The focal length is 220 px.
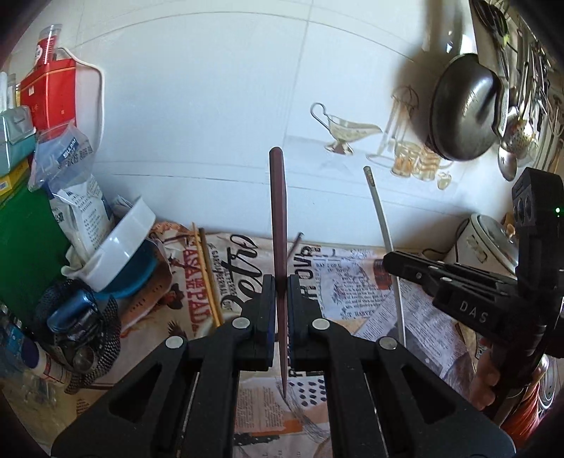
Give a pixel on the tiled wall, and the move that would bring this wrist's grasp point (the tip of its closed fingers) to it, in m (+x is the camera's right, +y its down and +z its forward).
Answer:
(218,106), offset (-0.099, -0.222, 0.158)

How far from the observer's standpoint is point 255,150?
1.123 ft

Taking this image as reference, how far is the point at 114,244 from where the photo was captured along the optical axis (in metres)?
0.228

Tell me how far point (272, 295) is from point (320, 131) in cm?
30.4

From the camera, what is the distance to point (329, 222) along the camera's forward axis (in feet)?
1.466

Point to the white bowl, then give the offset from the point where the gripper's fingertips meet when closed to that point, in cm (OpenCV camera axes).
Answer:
[116, 242], offset (-22.6, -1.3, 10.1)

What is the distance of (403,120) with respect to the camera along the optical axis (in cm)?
31.2

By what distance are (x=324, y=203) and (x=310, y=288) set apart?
174 millimetres

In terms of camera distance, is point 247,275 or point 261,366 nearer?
point 261,366

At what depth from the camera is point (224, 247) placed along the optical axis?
44.3cm

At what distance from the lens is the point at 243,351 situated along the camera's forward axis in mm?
65

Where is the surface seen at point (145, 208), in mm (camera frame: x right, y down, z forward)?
(-222, -30, 299)

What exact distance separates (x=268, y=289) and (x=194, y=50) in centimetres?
34.1

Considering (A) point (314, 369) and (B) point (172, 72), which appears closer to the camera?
(A) point (314, 369)

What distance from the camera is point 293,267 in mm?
467

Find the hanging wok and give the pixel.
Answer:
[462, 109]

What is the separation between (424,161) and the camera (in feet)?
1.199

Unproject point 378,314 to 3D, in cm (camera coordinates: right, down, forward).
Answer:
(20.1, 18.4, 39.9)

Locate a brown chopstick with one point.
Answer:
(278,218)

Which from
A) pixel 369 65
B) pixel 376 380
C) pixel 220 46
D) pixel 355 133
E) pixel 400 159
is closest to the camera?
pixel 376 380

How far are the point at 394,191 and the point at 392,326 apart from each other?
284mm
